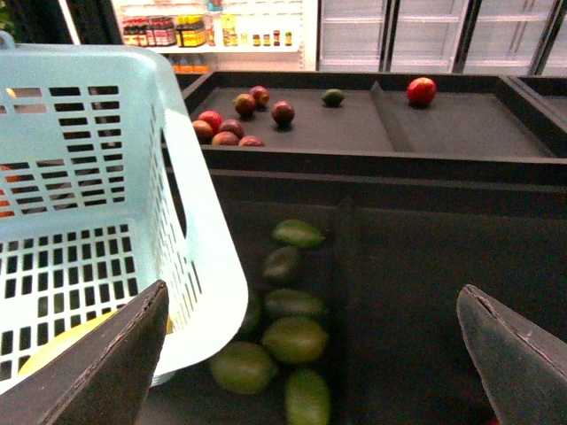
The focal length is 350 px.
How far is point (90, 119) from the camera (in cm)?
32.8
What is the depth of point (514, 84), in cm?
118.2
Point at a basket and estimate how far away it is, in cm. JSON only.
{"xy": [107, 159], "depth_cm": 36.8}
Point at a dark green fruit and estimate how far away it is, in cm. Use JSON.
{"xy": [334, 98], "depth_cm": 123.6}
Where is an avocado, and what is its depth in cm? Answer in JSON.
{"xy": [294, 338], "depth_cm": 46.4}
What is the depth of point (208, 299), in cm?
18.3
